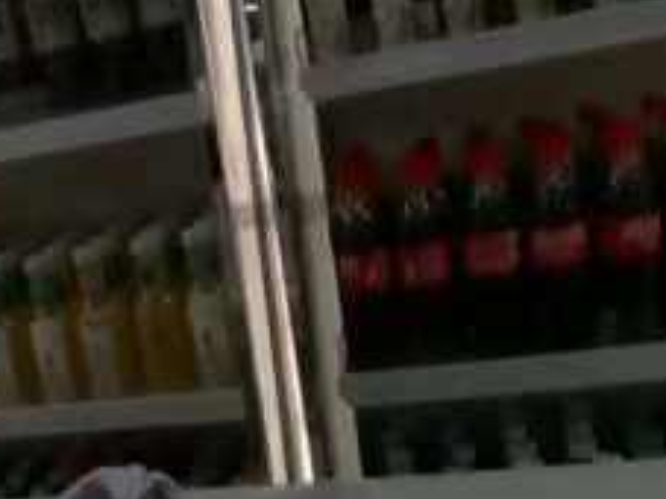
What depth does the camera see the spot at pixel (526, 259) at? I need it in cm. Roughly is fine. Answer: 115 centimeters.
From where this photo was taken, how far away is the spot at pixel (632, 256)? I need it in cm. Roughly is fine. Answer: Roughly 112 centimeters.
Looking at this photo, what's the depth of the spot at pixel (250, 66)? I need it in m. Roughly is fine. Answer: Looks like 1.04 meters.
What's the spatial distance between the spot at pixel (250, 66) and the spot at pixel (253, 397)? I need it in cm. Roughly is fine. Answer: I'd say 35 centimeters.
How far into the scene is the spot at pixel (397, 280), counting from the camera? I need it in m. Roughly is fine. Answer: 1.16 meters or so.
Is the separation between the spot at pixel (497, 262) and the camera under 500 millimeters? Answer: No
